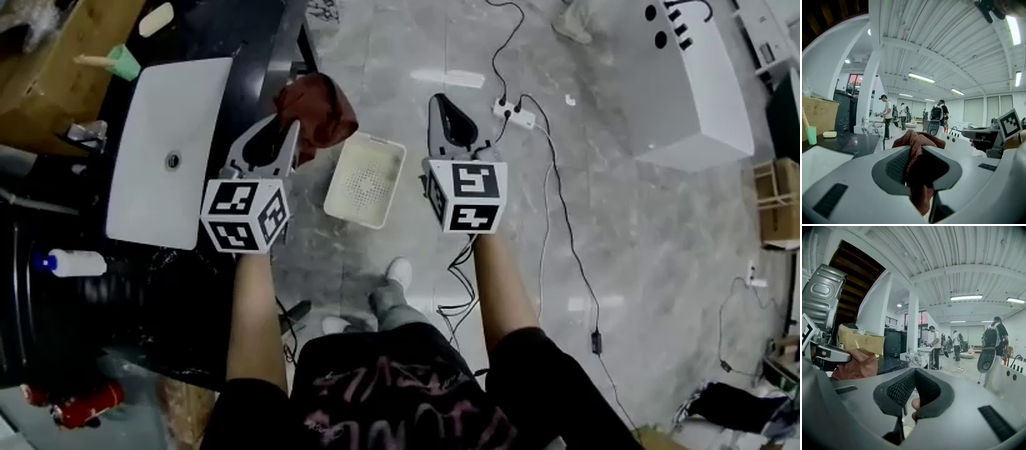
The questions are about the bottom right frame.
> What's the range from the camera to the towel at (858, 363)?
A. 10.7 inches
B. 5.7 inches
B.
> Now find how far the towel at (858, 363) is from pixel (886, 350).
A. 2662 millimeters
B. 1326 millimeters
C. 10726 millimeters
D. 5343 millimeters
B.
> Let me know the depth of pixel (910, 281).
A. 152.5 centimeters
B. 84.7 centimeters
A.
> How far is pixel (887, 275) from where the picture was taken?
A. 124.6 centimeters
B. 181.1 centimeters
A.
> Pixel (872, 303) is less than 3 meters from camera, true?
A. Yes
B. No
A.
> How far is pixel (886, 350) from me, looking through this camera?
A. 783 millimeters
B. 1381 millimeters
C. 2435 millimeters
B.
